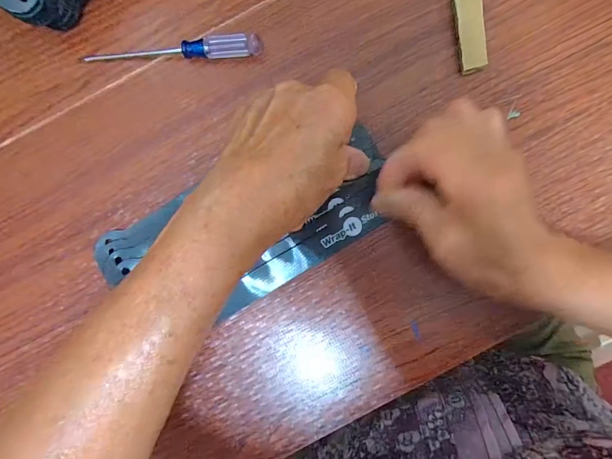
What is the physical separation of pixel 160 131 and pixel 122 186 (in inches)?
1.87

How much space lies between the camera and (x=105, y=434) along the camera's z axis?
136 millimetres

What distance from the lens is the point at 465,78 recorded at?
23.6cm

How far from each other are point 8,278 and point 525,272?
333 millimetres

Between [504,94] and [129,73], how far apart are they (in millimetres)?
264

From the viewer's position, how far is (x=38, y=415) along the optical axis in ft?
0.447

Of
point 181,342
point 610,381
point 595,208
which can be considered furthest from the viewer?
point 610,381

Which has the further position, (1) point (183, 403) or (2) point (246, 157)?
(1) point (183, 403)

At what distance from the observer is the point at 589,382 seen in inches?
13.74

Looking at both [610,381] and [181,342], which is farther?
[610,381]

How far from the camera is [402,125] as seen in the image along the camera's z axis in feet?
0.778

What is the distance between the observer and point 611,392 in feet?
1.547

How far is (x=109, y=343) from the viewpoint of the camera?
0.142 m

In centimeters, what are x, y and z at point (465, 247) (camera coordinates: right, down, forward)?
(8.5, 0.9, 18.0)

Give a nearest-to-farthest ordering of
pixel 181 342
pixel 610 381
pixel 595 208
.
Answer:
1. pixel 181 342
2. pixel 595 208
3. pixel 610 381

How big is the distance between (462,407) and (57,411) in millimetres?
251

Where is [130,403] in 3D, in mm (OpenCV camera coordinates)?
(-69, 69, 139)

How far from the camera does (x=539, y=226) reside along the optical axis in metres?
0.185

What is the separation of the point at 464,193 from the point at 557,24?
0.572 feet

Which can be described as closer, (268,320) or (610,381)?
(268,320)

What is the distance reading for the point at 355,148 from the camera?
0.760 feet

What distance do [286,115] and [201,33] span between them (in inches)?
4.94

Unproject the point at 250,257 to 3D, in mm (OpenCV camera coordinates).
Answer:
(-25, 13, 155)
